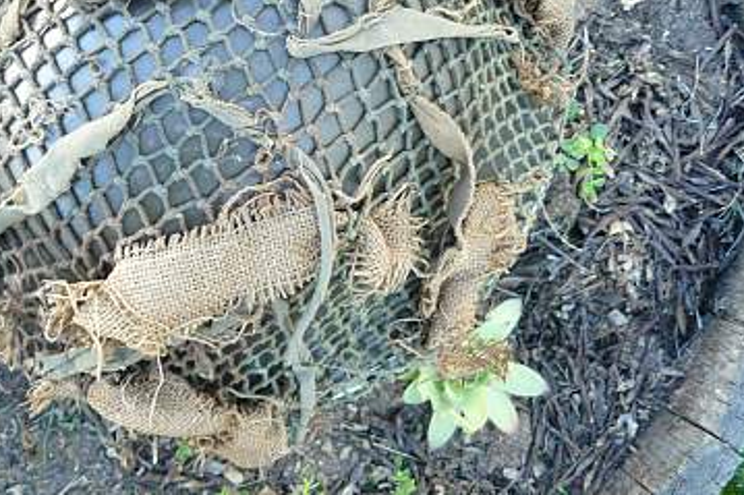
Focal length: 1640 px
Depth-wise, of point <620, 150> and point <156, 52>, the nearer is point <156, 52>.
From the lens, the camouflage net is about 68 cm away.
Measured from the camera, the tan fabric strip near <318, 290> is 66 cm away.
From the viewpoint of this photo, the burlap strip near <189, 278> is 65 cm away.
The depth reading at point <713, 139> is 96 cm.
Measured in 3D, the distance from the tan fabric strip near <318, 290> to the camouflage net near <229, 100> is 9 cm.
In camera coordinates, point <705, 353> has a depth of 92 cm.
